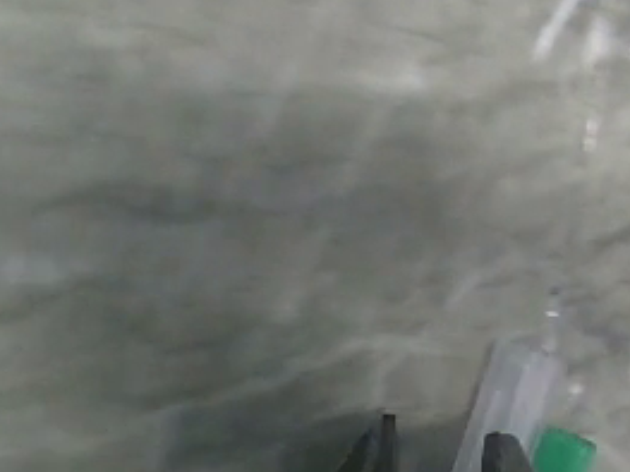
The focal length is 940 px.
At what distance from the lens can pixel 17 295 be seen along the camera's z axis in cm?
12.8

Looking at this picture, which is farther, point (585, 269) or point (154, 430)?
point (585, 269)

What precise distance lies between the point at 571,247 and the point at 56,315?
0.276 ft

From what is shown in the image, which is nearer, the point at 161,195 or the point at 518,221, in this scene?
the point at 161,195

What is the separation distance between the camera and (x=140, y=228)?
0.132 m

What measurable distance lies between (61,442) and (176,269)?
0.028m

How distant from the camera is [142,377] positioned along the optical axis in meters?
0.135

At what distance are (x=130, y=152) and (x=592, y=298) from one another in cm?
8.3

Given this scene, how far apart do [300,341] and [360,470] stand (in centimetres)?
3.0

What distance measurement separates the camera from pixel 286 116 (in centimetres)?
13.8

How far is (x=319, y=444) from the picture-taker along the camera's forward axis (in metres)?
0.147

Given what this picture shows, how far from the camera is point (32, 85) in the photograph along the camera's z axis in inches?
4.93

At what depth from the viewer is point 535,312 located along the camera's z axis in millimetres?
160

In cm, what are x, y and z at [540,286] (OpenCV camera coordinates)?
(3.9, 0.9, 15.9)

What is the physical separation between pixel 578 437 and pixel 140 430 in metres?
0.077

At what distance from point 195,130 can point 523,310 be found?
0.206 feet

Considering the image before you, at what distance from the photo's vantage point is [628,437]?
0.173m

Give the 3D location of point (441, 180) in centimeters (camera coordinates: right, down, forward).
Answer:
(2.0, -0.9, 14.9)

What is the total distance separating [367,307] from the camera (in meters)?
0.147

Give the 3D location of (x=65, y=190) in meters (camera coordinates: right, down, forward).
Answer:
(-0.031, -0.005, 0.128)

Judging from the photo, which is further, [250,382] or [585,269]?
[585,269]
